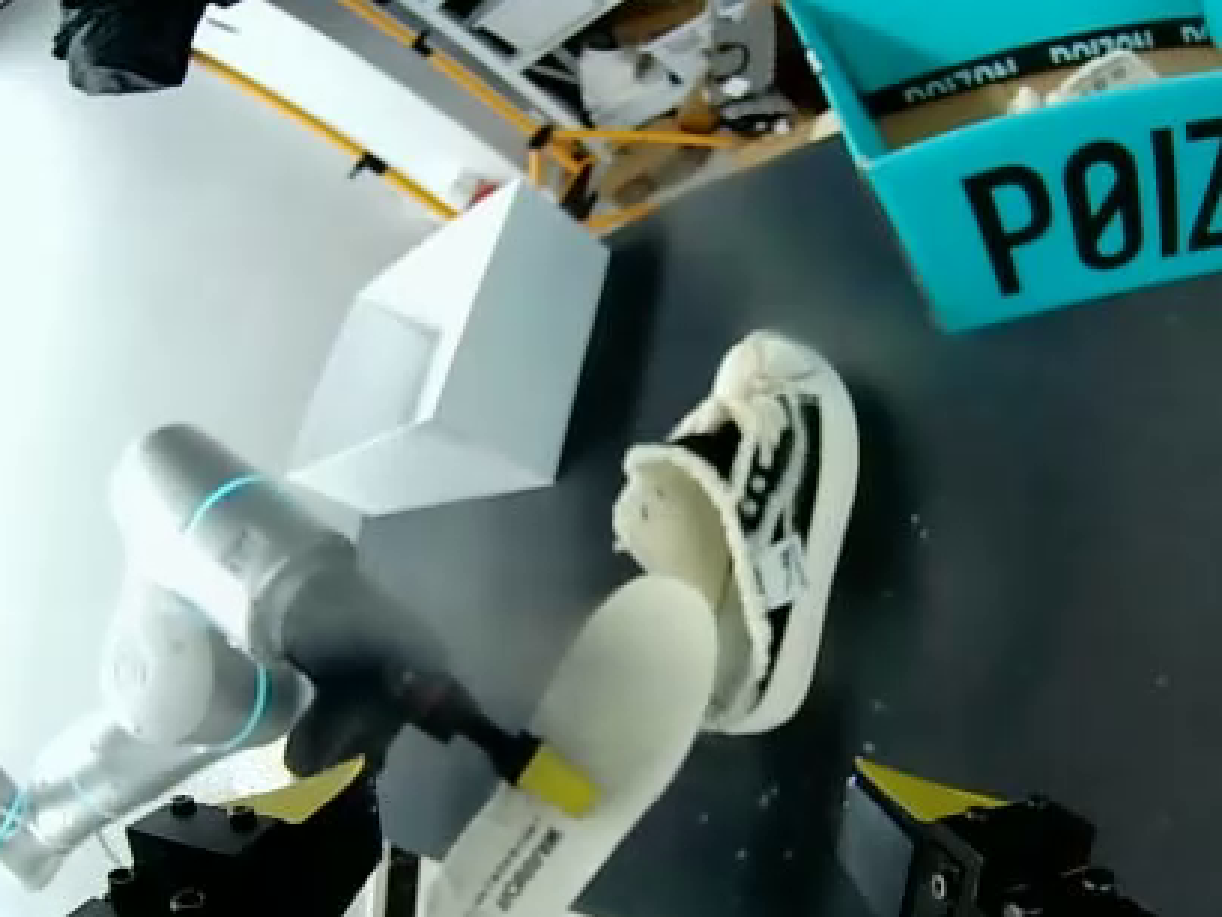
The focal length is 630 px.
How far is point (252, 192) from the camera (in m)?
1.53
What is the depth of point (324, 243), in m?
1.74
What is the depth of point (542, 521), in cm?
58.1
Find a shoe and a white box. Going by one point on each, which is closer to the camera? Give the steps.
Shoe: pixel (736, 509), depth ≈ 31.6 cm
White box: pixel (443, 395), depth ≈ 49.7 cm
Comparison: 31.6 < 49.7
Answer: shoe
